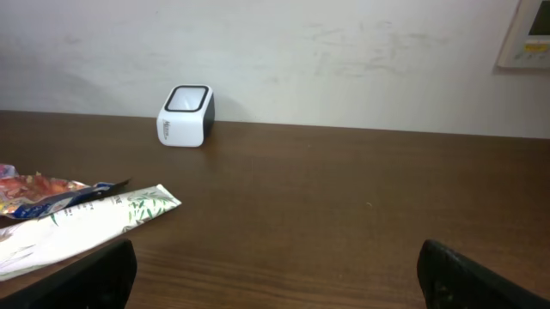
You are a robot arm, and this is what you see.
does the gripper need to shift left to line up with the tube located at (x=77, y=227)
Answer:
yes
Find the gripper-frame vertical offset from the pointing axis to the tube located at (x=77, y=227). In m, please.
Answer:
0.128 m down
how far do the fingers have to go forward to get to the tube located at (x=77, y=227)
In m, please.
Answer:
0.168 m
